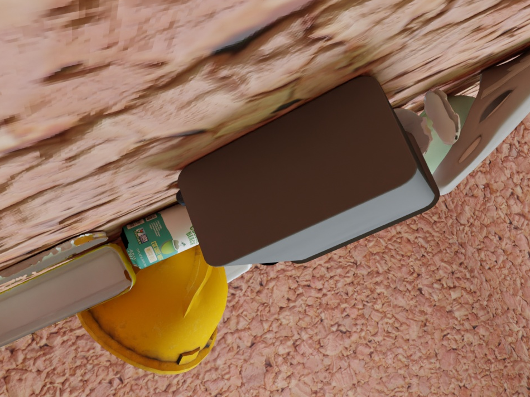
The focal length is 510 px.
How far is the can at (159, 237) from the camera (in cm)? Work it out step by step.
Edges: (126, 250), (191, 223)
True span ≈ 8.4 cm
Apparent span = √((191 - 126)² + (250 - 223)²) = 70 px
Distance = focal length × true span / apparent span = 510 × 8.4 / 70 = 61.2 cm
